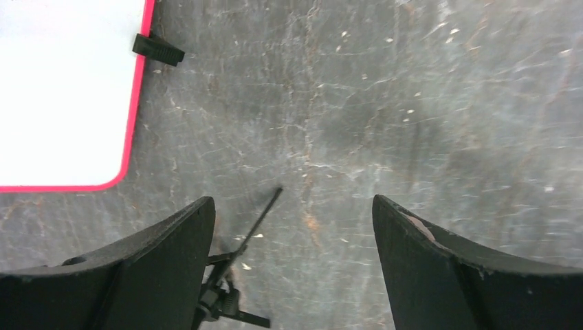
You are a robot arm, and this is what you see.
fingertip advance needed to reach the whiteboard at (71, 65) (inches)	3.9
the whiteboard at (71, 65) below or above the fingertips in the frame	above
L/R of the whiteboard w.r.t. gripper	left
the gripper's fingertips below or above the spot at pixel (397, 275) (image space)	above
